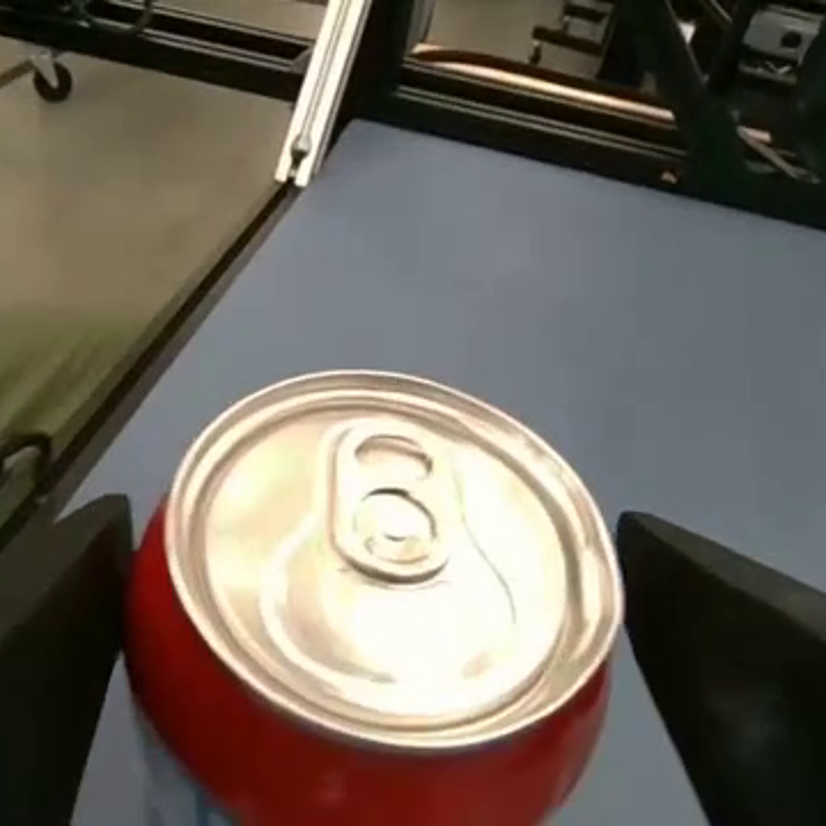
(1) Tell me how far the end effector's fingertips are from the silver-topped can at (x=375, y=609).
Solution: around 3.0 centimetres
